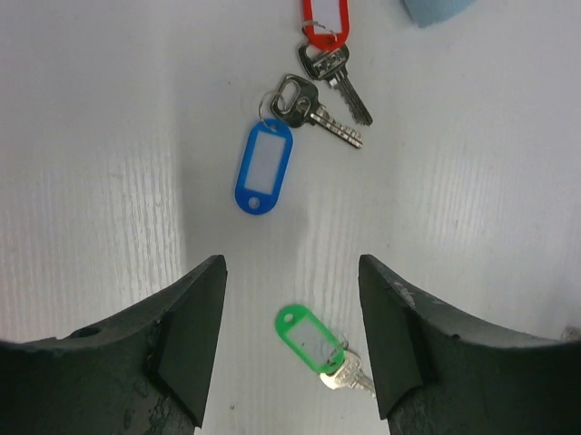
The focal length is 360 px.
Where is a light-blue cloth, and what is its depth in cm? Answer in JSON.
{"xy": [427, 13], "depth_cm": 16.7}
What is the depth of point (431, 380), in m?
0.070
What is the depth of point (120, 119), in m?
0.162
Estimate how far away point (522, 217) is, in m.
0.217
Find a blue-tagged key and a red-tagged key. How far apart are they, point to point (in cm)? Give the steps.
Blue-tagged key: at (269, 145), depth: about 17.8 cm
Red-tagged key: at (325, 27), depth: about 17.0 cm
Gap in the image plane: about 6.2 cm
Depth gap = 17.8 - 17.0 = 0.8 cm
Total distance = sqrt(gap in the image plane^2 + depth gap^2) = sqrt(6.2^2 + 0.8^2) = 6.3 cm
